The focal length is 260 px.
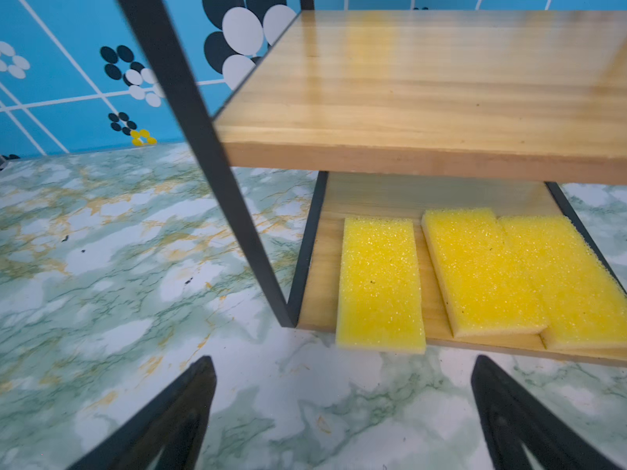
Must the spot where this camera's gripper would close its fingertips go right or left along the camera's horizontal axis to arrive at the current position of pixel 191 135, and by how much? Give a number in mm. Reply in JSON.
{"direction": "left", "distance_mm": 54}

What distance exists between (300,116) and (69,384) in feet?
0.895

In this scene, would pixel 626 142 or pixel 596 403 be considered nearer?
pixel 626 142

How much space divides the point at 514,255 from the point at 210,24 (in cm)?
46.6

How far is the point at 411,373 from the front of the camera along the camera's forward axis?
0.206 meters

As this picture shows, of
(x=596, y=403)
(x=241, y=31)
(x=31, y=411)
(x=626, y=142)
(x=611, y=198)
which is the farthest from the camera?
(x=241, y=31)

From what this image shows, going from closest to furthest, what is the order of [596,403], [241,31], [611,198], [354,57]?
[354,57] → [596,403] → [611,198] → [241,31]

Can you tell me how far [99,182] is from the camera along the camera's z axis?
0.402 meters

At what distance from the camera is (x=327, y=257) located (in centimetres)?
26.7

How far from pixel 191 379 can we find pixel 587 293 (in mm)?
274

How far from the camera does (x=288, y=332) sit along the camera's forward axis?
0.239m

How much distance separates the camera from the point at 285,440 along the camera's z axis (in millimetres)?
195

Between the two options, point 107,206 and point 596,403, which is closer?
point 596,403

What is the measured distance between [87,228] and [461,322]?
41.4 cm

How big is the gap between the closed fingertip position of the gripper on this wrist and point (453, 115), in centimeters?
10.2

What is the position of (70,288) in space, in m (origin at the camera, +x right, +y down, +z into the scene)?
(-0.238, 0.048, 0.296)

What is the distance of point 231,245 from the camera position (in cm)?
30.6

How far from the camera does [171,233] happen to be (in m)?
0.327

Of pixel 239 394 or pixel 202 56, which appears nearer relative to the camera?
pixel 239 394

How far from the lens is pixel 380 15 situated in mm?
203

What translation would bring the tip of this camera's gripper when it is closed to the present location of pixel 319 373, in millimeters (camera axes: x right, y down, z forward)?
(-3, 57, 120)

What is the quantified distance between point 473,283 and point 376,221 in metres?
0.099

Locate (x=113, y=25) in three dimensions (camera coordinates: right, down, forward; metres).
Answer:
(-0.266, -0.264, 0.372)

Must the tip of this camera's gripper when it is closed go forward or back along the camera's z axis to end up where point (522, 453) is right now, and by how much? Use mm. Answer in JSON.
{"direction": "back", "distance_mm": 23}

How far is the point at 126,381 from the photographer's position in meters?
0.234

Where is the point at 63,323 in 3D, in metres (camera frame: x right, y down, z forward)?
(-0.223, 0.074, 0.273)

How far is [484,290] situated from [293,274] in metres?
0.172
